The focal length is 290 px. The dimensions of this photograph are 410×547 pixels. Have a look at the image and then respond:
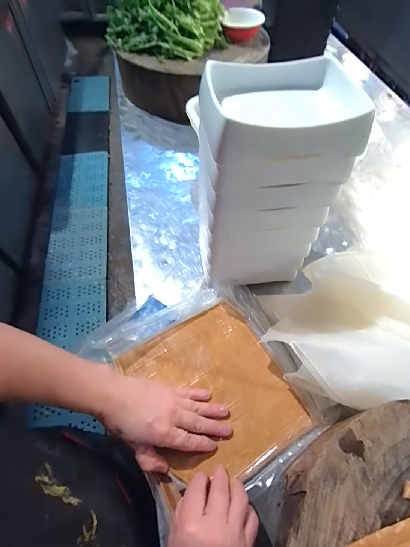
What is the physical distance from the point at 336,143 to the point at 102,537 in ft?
1.274

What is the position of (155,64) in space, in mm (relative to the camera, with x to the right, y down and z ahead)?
(-118, -497, 685)

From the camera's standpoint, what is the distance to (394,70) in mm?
1348

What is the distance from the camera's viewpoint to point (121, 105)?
2.606ft

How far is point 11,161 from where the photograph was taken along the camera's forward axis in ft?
4.201

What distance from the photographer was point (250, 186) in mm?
308

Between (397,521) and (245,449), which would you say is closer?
(397,521)

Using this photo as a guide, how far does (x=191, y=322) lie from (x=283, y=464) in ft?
0.711

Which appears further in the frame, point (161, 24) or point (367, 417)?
point (161, 24)

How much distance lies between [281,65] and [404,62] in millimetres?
1484

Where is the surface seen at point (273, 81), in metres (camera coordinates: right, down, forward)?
(0.079, -0.220, 0.331)

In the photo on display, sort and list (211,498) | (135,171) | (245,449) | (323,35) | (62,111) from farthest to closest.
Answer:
(62,111), (323,35), (135,171), (245,449), (211,498)

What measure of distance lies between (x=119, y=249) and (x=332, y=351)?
4.231ft

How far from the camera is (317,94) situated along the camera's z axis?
33.9 centimetres

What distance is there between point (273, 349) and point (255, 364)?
36 mm

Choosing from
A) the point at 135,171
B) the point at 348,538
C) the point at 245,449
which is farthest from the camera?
the point at 135,171

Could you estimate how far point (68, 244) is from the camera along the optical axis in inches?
57.76

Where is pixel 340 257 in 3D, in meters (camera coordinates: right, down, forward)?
(0.196, -0.024, 0.416)

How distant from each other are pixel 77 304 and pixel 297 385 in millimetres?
1153

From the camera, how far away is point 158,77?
0.685 m

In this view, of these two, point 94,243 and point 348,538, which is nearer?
point 348,538

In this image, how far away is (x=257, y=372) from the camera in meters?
0.411

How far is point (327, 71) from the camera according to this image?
1.067 ft
